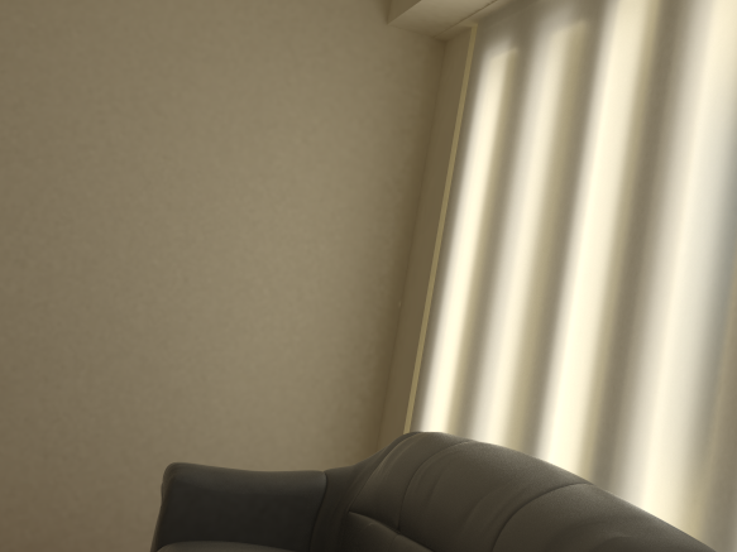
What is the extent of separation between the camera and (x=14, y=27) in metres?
4.75

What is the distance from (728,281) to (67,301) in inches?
119

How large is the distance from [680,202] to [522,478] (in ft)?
2.76

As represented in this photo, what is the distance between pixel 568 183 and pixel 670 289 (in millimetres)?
810

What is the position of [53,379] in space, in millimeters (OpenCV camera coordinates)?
(-1301, 425, 4809)

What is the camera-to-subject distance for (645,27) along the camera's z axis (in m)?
3.31

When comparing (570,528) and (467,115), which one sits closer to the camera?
(570,528)

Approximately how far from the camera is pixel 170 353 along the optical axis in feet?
16.2

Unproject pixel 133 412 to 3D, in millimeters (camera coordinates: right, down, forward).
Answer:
(-991, 575, 4895)

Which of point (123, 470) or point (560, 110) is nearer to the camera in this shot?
point (560, 110)

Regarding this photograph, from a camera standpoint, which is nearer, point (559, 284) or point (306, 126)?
point (559, 284)

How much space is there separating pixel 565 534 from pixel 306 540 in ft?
5.23

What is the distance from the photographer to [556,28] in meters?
3.97

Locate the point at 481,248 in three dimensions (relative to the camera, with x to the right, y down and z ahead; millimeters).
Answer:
(435, -107, 4309)

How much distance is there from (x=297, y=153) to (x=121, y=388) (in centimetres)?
127

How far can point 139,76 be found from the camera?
489cm

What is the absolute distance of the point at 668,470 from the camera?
2.80 m

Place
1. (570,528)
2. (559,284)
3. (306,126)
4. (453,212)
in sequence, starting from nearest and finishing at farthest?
(570,528)
(559,284)
(453,212)
(306,126)

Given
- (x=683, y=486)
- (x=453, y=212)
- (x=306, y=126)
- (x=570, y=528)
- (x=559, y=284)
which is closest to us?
(x=570, y=528)

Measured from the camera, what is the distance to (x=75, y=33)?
15.8 feet

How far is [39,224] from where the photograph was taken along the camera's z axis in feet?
15.7

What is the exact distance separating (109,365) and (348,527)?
1551 mm

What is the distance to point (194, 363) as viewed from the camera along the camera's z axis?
4.96 metres
